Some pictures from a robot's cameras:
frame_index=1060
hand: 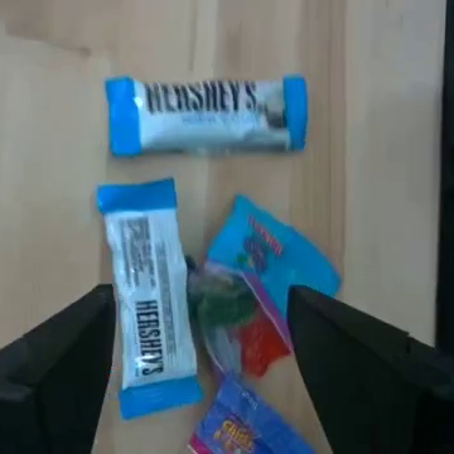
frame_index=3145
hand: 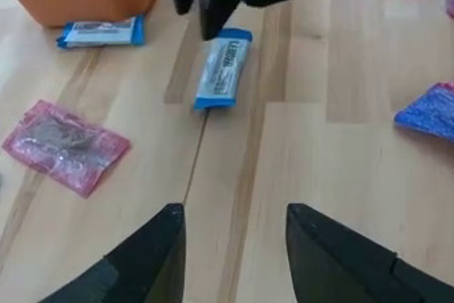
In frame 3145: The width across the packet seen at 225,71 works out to 3.1 centimeters.
